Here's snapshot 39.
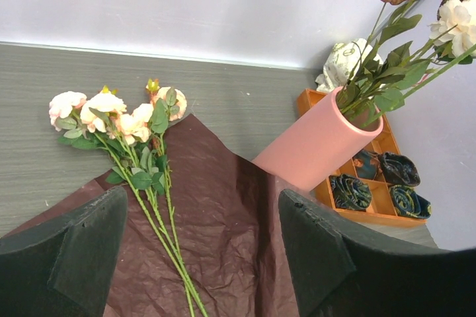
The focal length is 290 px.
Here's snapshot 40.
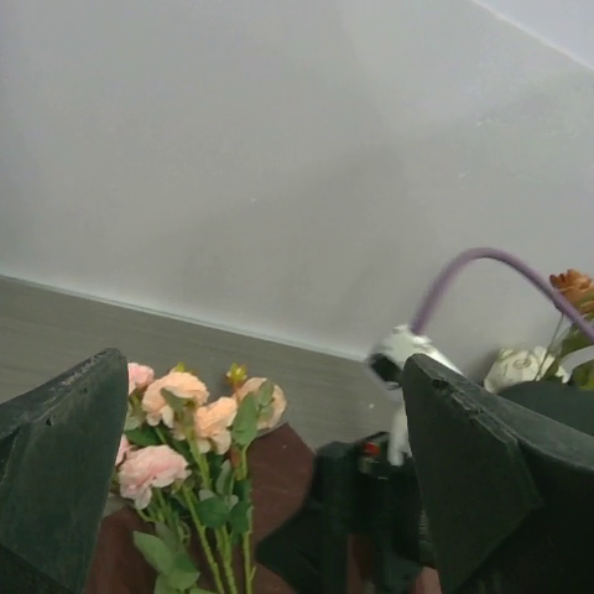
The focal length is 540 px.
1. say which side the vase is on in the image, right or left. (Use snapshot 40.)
right
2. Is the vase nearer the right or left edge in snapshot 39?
right
